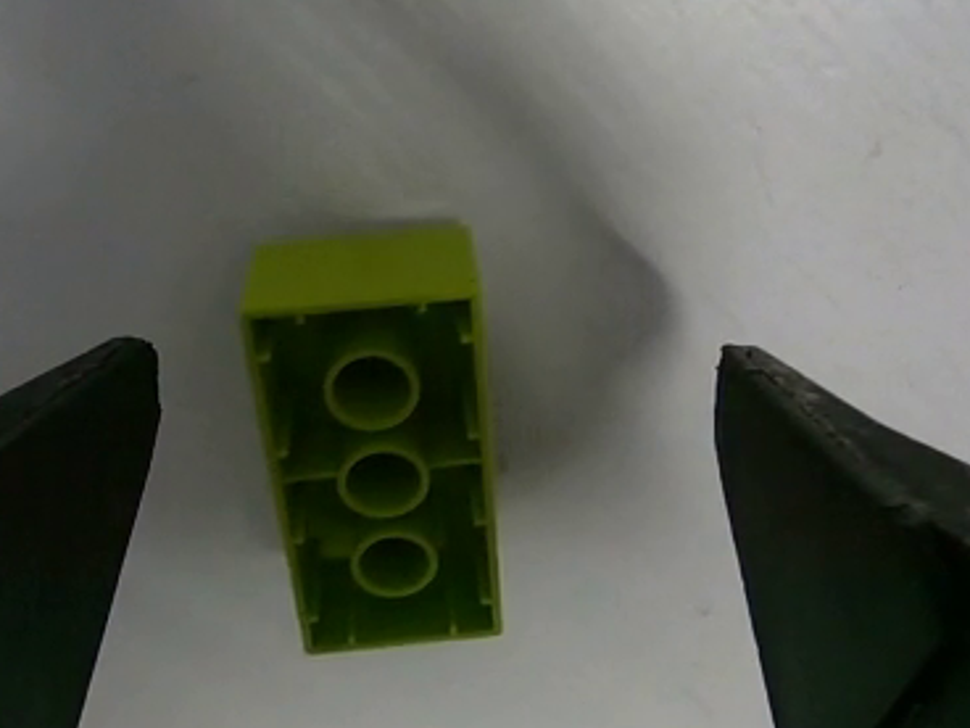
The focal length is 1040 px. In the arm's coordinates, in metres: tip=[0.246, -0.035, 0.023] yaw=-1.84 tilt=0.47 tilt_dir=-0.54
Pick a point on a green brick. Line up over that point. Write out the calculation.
Green brick: pixel (362, 325)
Going straight down, the gripper lands at: (430, 366)
Offset right in the image ≈ -0.009 m
Offset up in the image ≈ 0.008 m
Image right, in the arm's axes = (cos(yaw), sin(yaw)) = (cos(-1.84), sin(-1.84)) = (-0.266, -0.964)
Image up, in the arm's axes = (-sin(yaw), cos(yaw)) = (0.964, -0.266)
Move = offset right * image right + offset up * image up = -0.009 * (-0.266, -0.964) + 0.008 * (0.964, -0.266) = (0.010, 0.007) m
New position = tip + move = (0.246, -0.035) + (0.010, 0.007) = (0.256, -0.028) m
Distance to move = sqrt(0.010^2 + 0.007^2) = 0.012 m
Lined up before the move (within 0.02 m)? 0.012 < 0.02, so yes
